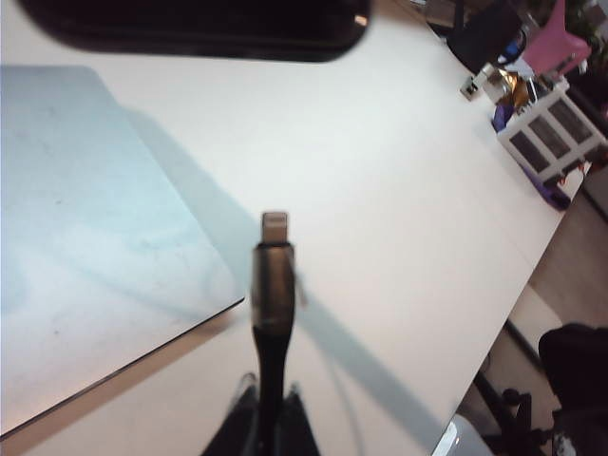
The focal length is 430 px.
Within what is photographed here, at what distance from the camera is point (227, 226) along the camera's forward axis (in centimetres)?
37.2

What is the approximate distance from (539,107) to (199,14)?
1036mm

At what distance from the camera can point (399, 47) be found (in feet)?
3.130

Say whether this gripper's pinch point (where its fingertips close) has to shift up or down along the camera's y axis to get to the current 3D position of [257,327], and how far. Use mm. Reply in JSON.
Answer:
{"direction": "up", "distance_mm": 17}

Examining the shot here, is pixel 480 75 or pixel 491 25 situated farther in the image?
pixel 491 25

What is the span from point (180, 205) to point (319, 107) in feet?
1.042

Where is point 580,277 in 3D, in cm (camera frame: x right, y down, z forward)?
(203.1, 36.8, 327.7)

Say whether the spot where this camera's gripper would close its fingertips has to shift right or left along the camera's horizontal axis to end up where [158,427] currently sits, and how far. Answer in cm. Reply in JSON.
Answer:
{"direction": "left", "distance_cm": 8.1}

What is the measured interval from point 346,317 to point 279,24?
0.328 metres

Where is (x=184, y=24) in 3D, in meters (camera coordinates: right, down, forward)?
(-0.027, -0.043, 0.091)

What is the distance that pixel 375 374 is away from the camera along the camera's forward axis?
0.382 metres

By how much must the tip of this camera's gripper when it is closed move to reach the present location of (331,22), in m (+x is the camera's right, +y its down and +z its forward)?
(0.014, -0.087, 0.009)

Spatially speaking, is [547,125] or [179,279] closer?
[179,279]

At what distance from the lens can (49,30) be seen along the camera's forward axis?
0.084 meters

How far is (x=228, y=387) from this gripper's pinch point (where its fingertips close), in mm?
216

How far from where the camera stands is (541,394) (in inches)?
79.50

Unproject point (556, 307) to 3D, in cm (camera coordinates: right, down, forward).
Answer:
(151.7, 48.6, 269.6)

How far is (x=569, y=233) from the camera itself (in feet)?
12.251

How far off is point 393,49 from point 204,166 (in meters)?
0.679

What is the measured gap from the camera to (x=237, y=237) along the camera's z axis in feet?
1.222

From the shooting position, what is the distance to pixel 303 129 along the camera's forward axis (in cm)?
53.2

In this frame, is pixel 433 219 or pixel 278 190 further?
pixel 433 219

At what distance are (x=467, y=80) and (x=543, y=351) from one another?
2.977 ft

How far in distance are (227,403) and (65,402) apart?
10.0 centimetres

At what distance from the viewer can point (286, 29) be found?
0.099 metres

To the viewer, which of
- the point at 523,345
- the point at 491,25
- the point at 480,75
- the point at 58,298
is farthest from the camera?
the point at 523,345

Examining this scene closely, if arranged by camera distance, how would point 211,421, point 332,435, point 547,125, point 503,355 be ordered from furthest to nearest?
point 503,355, point 547,125, point 332,435, point 211,421
